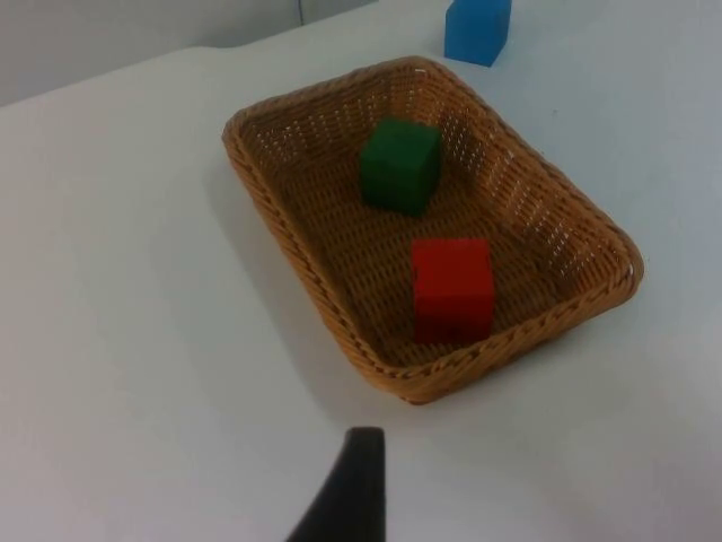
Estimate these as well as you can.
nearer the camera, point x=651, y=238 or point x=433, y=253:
Point x=433, y=253.
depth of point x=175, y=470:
42 centimetres.
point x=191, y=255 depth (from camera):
54 centimetres.
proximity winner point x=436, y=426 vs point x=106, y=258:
Point x=436, y=426.
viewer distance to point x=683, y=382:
45 centimetres.
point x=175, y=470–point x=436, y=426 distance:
16 centimetres.
